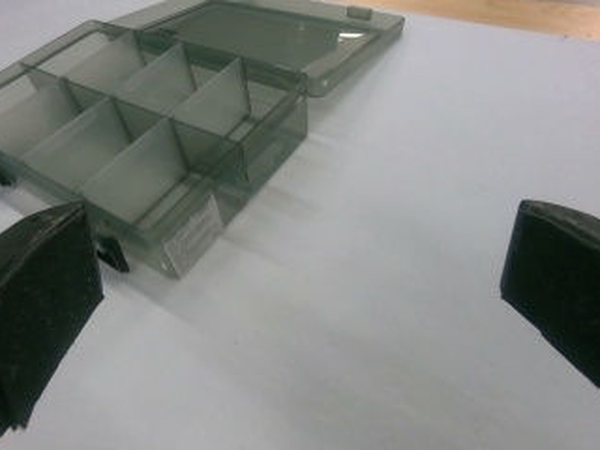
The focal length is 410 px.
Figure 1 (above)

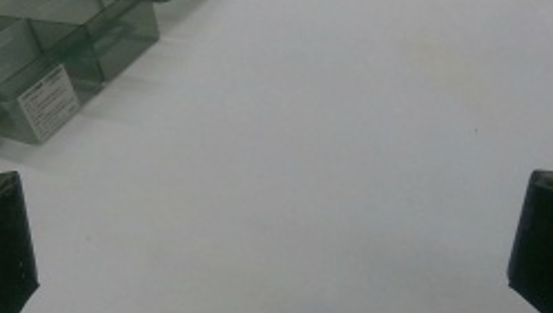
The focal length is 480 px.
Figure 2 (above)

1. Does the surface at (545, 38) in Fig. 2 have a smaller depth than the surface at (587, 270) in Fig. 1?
Nope.
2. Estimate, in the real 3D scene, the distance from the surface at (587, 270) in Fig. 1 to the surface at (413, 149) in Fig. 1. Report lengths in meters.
0.178 meters.
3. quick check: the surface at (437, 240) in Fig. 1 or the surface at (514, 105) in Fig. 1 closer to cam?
The surface at (437, 240) in Fig. 1.
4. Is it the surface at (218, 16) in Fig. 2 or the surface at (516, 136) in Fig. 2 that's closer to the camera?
The surface at (516, 136) in Fig. 2.
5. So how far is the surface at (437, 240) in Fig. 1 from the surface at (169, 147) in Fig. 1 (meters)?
0.148 meters.
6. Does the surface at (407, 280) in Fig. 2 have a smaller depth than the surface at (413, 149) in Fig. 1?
Yep.
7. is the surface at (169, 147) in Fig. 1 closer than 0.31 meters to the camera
Yep.
